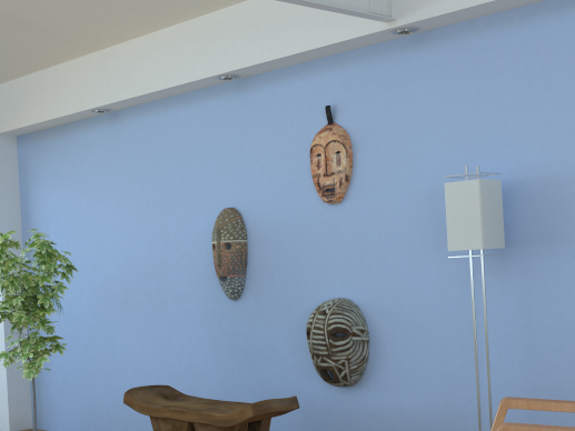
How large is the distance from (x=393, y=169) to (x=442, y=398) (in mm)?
1134

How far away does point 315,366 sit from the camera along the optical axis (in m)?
5.11

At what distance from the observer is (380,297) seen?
16.4 feet

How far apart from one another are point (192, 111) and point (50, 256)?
4.07 ft

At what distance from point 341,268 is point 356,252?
128mm

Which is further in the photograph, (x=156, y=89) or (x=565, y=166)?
(x=156, y=89)

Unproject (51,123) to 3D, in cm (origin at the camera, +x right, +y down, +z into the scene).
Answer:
(-165, -64, 681)

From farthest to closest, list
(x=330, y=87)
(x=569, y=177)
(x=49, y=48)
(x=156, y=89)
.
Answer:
(x=49, y=48)
(x=156, y=89)
(x=330, y=87)
(x=569, y=177)

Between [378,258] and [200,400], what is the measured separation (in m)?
1.19

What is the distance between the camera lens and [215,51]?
5.52 metres

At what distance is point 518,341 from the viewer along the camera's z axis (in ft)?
14.7

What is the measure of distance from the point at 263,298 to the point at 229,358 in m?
0.46

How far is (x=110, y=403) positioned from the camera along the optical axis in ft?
21.4

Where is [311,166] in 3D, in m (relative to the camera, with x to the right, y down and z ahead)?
(0.13, -0.26, 5.25)

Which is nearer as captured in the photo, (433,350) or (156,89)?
(433,350)

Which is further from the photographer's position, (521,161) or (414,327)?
(414,327)

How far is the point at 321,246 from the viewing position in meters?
5.26

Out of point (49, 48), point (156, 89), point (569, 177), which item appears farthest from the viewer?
point (49, 48)

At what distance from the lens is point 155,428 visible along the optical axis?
506 centimetres

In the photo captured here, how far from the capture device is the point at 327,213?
5.23 metres

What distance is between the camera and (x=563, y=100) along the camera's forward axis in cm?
435

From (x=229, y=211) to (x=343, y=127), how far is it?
91cm

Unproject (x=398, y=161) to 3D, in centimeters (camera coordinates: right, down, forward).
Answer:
(54, -26, 492)
